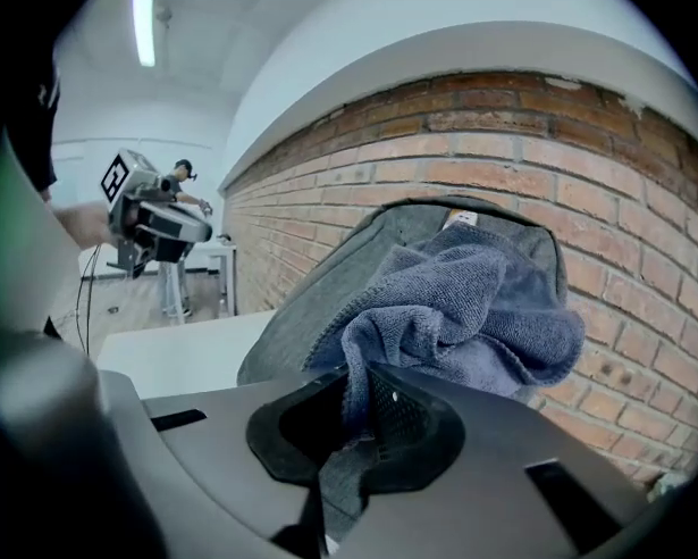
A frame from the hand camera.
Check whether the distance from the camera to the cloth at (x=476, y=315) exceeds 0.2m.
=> No.
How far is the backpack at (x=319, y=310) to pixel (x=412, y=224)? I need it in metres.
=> 0.182m.
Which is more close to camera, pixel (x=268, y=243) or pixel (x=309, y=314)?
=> Pixel (x=309, y=314).
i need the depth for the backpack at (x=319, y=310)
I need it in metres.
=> 0.175m.
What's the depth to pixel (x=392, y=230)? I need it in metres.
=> 0.248m.
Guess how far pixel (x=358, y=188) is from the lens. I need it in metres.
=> 0.408m.
